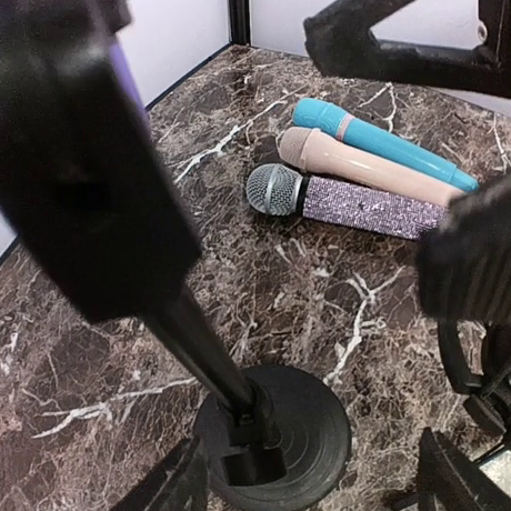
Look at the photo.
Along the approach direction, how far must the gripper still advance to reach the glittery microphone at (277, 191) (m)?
0.274 meters ahead.
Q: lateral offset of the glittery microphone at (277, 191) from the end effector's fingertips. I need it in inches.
Maybe 1.1 inches to the left.
